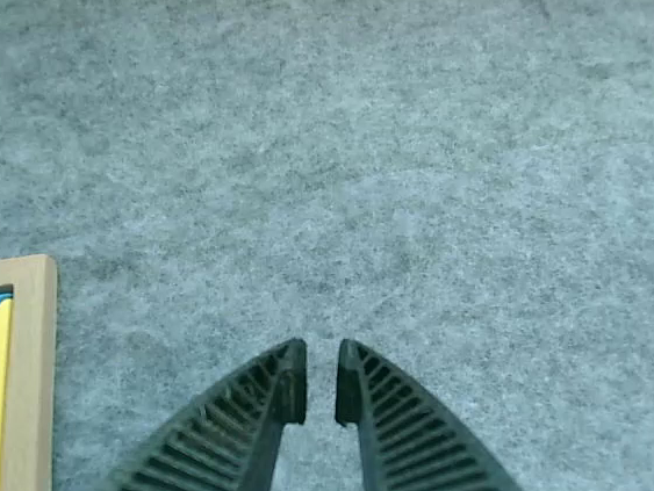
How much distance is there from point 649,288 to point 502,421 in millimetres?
71

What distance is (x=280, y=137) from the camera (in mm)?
207

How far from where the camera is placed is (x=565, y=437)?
15.6 cm

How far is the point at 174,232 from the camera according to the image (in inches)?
7.40

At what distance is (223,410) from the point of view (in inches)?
3.93

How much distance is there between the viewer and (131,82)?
218mm

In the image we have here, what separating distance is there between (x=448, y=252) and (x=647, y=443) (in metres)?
0.083

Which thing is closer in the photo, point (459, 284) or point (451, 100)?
point (459, 284)

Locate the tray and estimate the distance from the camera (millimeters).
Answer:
(30, 361), 159 millimeters

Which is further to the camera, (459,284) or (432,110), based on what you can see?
(432,110)

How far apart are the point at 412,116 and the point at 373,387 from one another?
134 mm

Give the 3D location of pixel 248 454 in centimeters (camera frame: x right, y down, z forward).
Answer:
(-1.3, 3.5, 8.8)

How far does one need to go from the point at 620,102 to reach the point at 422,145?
0.284 feet

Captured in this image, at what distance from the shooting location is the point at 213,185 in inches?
7.76

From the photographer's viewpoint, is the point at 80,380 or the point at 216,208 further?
the point at 216,208

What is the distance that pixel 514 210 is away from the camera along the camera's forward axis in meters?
0.191

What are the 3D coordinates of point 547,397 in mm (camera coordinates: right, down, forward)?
(69, 47, 161)

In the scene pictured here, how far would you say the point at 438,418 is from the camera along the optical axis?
0.097 m
